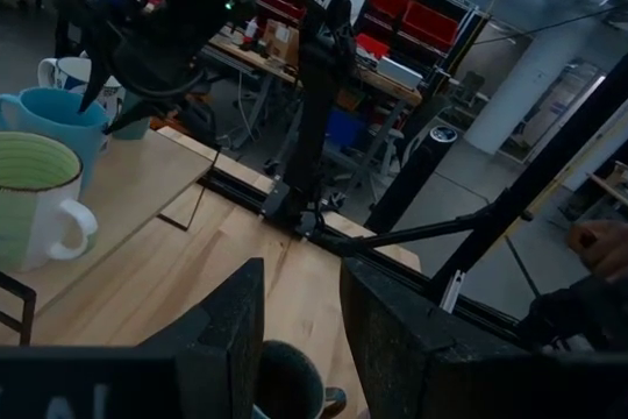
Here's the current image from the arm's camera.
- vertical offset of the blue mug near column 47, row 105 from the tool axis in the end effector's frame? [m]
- Target offset 0.027 meters up.
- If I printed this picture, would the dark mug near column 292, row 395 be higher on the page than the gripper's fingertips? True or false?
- False.
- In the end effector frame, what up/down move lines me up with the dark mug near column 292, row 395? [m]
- Approximately 0.299 meters down.
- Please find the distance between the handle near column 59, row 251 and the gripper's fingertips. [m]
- Something like 0.292 meters.
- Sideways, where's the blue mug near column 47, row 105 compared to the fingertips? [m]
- Probably 0.260 meters to the left.
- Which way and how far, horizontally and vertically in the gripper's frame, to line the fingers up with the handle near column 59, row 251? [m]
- Go 0.197 meters to the left and 0.088 meters down.
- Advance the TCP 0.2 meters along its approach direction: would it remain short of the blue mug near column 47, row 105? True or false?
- True.
